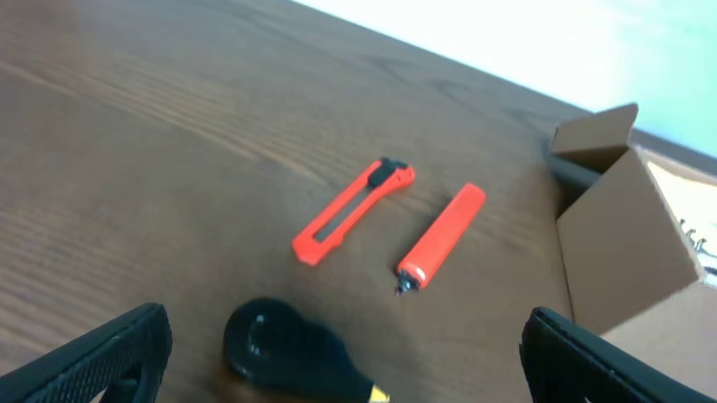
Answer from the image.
**Question:** remaining gripper advance to the red cutter located at 386,177?
**Answer:** 227 mm.

**Question:** How far is the red marker located at 420,263 laterally from where the fingertips are?
**Answer:** Right by 51 mm.

**Question:** What is the lateral distance, with direction, from the gripper tips to the red cutter located at 386,177?
**Answer:** Right by 36 mm.

**Question:** Distance of the red marker located at 420,263 from the lens?
**Answer:** 254 mm.

